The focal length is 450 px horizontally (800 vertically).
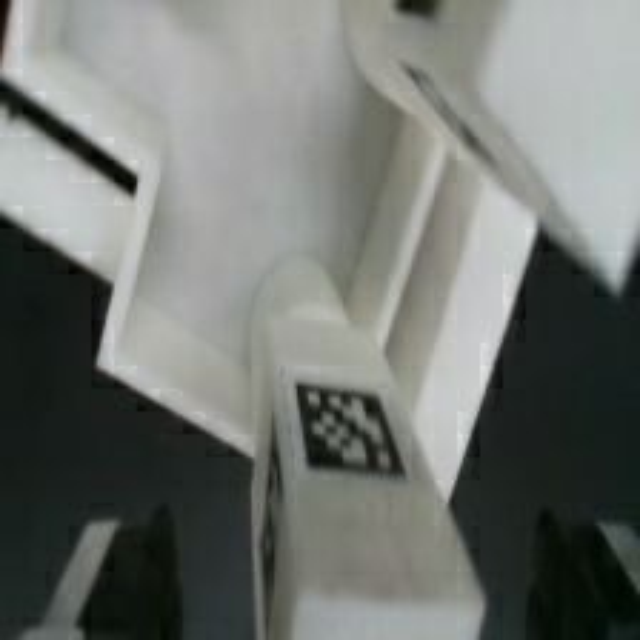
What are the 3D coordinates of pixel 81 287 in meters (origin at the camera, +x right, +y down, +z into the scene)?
(-0.076, -0.005, 0.142)

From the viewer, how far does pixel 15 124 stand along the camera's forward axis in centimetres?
12.1

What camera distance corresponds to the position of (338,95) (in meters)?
0.15

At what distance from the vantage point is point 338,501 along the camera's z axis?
80mm

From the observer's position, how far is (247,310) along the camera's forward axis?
0.507 feet

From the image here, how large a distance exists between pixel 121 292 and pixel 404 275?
0.264 ft

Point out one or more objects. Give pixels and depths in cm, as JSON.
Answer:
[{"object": "black-and-white square tag", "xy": [347, 430], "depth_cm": 9.5}]

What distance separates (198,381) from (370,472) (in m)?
0.07

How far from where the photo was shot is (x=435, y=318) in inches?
5.53

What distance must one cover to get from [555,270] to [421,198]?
0.254 feet

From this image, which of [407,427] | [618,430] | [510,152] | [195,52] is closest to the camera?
[510,152]

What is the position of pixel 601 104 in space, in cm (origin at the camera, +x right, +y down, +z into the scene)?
(3.9, -1.7, 6.4)

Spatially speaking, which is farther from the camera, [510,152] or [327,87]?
[327,87]

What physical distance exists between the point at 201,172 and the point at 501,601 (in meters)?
0.17

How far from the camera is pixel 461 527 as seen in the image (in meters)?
0.20

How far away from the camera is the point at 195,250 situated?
0.481 ft

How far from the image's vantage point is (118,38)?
13.0 centimetres

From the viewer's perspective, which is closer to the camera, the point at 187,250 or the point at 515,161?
the point at 515,161
